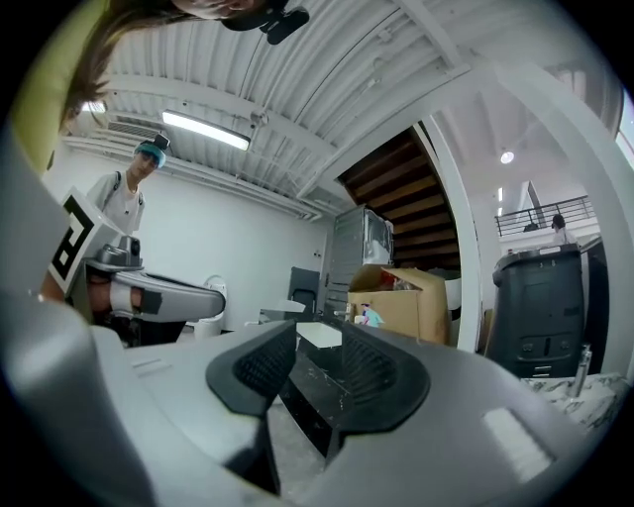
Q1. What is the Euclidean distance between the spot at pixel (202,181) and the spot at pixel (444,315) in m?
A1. 3.57

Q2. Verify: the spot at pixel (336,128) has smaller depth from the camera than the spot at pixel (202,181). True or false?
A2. True

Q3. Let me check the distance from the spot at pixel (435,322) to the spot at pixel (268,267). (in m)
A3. 2.60

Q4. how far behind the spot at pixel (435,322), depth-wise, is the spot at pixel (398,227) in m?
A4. 1.58

